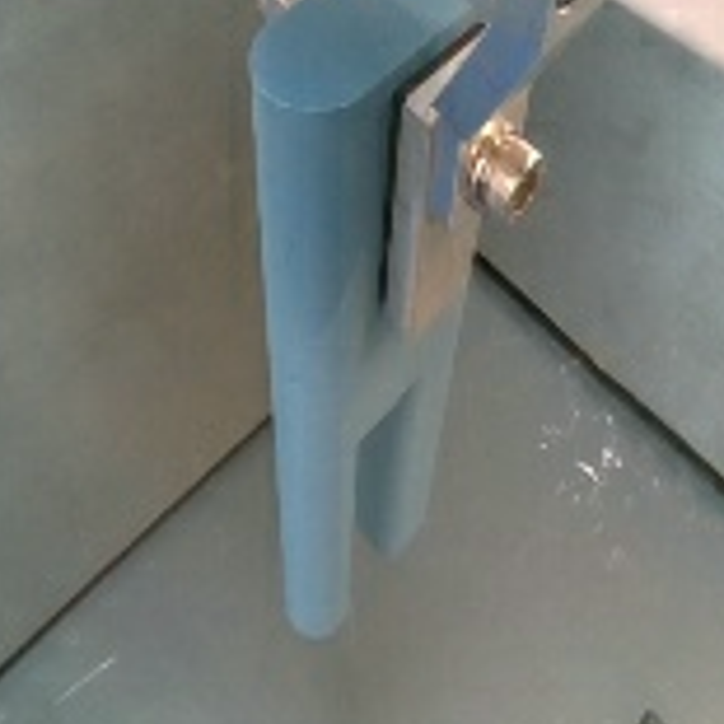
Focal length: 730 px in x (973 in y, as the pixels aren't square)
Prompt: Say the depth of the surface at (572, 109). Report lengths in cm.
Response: 42.6

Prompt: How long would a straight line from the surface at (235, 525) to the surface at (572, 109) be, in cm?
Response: 25.7

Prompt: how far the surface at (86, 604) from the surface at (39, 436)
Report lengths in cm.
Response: 6.6

